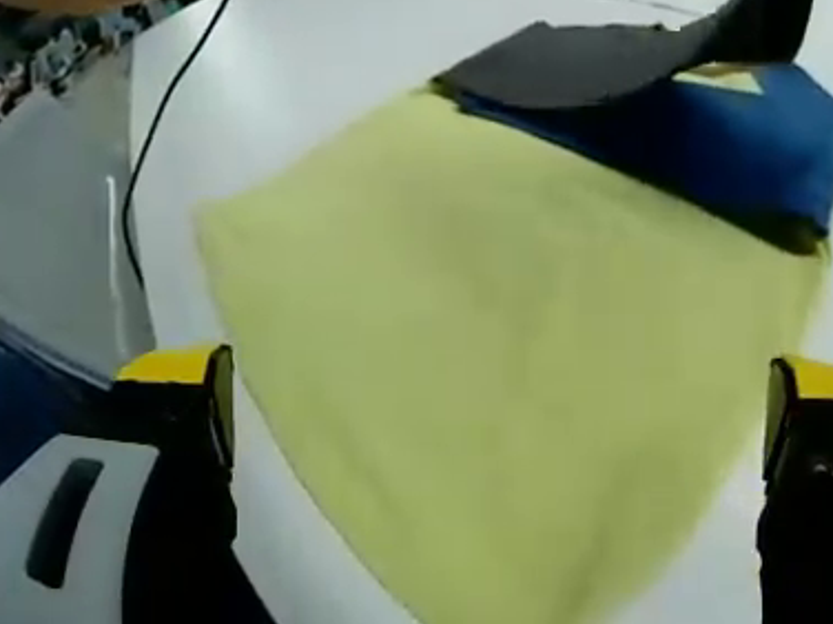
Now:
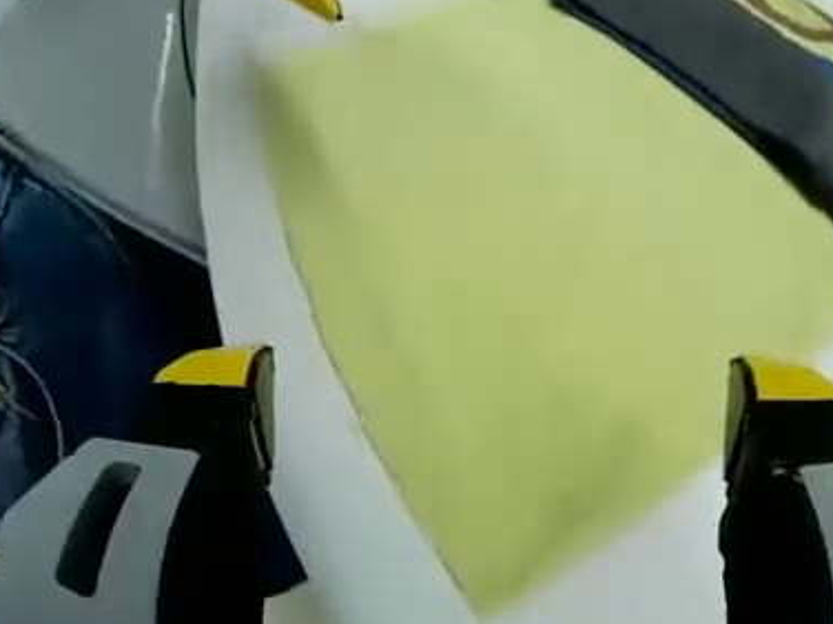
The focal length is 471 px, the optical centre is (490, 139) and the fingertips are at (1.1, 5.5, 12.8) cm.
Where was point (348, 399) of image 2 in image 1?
[327, 520]
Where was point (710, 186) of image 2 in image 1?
[638, 244]
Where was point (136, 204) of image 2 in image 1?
[97, 364]
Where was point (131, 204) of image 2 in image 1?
[92, 364]
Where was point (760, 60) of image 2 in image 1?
[668, 110]
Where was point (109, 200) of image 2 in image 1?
[69, 360]
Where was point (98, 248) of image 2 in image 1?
[65, 405]
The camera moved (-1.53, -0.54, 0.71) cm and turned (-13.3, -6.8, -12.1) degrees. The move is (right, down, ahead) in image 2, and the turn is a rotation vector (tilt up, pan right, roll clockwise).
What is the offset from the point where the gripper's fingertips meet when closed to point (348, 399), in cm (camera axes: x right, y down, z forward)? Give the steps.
In image 1: (327, 520)
Lens distortion: too large to triangulate
Depth by eye ≈ 16.5 cm
Right of the camera ≈ -5.8 cm
Down from the camera ≈ 10.6 cm
From the fingertips = (right, down, depth) − fingertips = (-5.8, 10.6, 16.5) − (1.1, 5.5, 12.8) = (-6.9, 5.1, 3.7) cm
Between the fingers? no
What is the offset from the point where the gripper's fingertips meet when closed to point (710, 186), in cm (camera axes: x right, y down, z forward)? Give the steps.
In image 1: (638, 244)
Lens distortion: too large to triangulate
Depth by eye ≈ 22.2 cm
Right of the camera ≈ 11.2 cm
Down from the camera ≈ 2.4 cm
From the fingertips = (right, down, depth) − fingertips = (11.2, 2.4, 22.2) − (1.1, 5.5, 12.8) = (10.1, -3.1, 9.4) cm
Between the fingers? no
